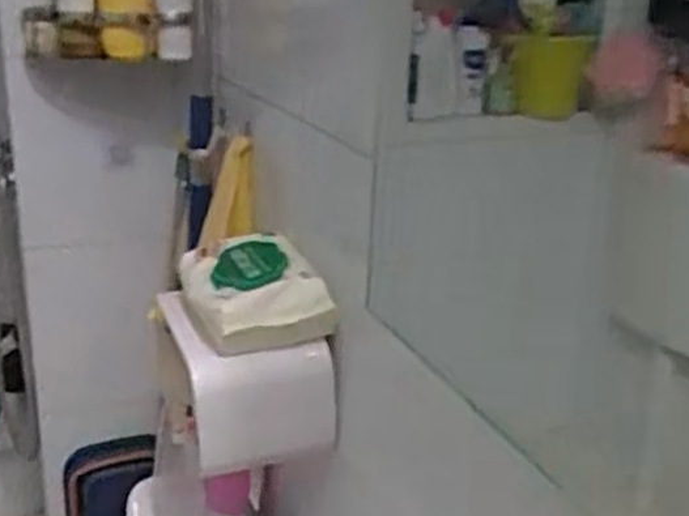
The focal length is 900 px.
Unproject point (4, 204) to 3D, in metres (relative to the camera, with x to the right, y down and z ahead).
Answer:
(-0.556, -0.089, 1.434)

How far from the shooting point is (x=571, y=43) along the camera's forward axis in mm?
2214

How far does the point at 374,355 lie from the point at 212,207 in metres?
0.43

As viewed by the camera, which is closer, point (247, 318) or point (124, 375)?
point (247, 318)

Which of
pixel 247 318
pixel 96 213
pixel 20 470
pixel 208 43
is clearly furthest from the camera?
pixel 20 470

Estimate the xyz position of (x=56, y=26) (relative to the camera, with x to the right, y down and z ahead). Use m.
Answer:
(-0.396, -0.319, 1.223)

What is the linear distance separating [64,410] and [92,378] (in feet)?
0.31

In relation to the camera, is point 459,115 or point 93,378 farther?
point 459,115

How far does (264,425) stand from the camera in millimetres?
826

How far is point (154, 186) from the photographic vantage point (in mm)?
1300

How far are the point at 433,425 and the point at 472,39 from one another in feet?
4.71

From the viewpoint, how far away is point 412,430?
90.2 centimetres

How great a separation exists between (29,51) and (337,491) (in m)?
0.78

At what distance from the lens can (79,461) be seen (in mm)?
1547

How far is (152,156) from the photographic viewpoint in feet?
4.21

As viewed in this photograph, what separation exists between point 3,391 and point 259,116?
1.08 meters

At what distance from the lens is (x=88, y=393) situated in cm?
151.9

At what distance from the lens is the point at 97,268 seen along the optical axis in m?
1.43

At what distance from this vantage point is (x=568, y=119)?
92.58 inches

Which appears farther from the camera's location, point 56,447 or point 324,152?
point 56,447

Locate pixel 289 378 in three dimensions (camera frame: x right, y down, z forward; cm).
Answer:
(-5.1, 11.1, 82.7)

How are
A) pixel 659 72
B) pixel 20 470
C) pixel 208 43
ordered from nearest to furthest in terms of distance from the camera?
pixel 208 43, pixel 20 470, pixel 659 72

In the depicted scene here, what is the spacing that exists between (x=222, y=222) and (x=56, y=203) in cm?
38.9
